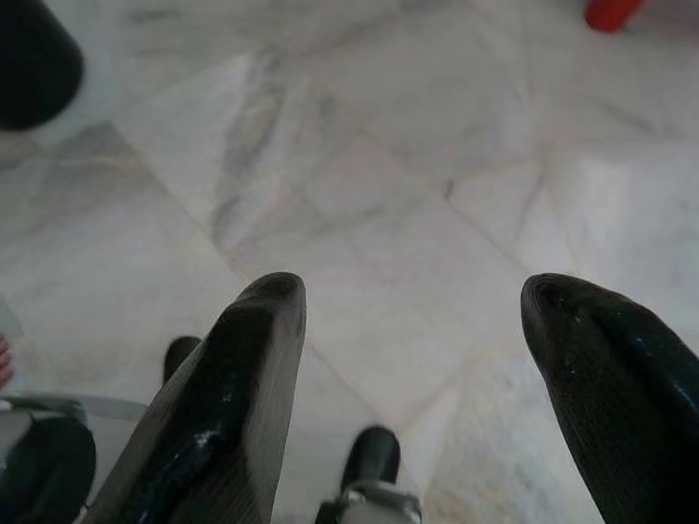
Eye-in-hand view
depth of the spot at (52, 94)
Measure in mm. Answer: 819
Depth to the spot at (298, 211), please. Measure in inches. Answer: 28.7
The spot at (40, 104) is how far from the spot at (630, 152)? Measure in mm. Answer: 1085
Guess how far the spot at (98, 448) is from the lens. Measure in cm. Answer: 36.1
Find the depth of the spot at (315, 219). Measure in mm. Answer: 723
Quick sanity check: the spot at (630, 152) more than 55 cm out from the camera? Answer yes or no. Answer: Yes
